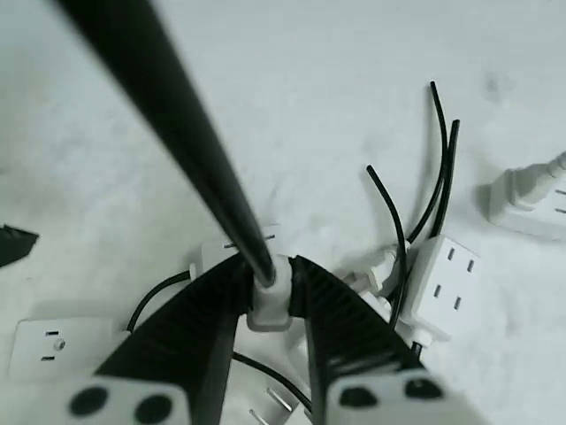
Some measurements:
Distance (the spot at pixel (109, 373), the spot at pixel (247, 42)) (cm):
29.4
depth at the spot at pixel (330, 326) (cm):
9.7
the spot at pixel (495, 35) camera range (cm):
30.9
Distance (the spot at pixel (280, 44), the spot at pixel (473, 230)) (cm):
19.9
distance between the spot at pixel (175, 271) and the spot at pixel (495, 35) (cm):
29.3
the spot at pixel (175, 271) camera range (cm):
24.1
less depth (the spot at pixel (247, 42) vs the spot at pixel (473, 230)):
spot at pixel (473, 230)
